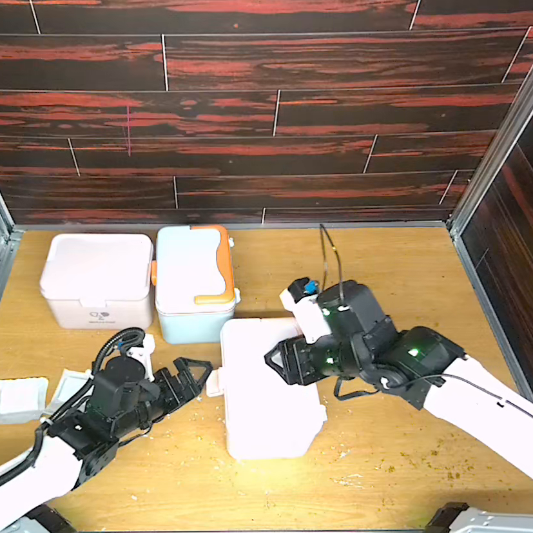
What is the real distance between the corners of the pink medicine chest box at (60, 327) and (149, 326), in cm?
19.1
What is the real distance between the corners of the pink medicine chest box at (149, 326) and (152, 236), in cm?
19.1
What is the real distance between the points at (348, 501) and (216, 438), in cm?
25.3
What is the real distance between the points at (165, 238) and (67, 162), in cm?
29.9
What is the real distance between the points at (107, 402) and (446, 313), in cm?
80.6
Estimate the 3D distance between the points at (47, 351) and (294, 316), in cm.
57.5
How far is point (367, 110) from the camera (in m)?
0.979
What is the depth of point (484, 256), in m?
1.148
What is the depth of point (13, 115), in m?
0.994
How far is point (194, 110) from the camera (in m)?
0.978
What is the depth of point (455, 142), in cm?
106.2
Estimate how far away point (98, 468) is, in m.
0.630
